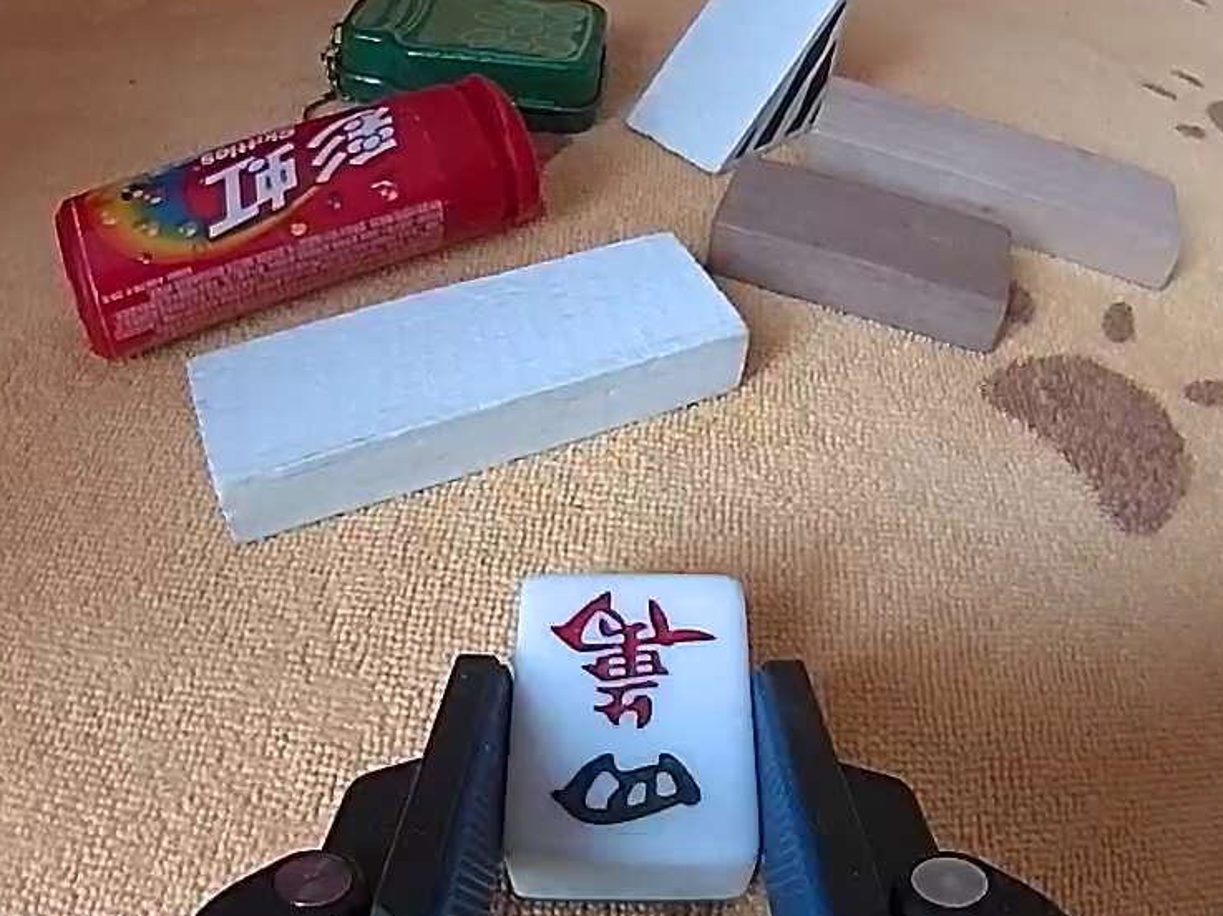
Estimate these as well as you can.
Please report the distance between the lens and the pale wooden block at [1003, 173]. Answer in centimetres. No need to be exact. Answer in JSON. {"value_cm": 21}
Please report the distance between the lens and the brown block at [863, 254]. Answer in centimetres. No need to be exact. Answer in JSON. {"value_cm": 19}
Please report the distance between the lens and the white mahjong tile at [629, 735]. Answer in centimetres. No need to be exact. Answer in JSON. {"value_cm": 11}
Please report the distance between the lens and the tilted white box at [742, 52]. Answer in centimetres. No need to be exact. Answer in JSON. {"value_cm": 23}
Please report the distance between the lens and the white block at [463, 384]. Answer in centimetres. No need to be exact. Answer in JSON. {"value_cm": 16}
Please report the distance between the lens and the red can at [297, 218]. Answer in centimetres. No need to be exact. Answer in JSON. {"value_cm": 17}
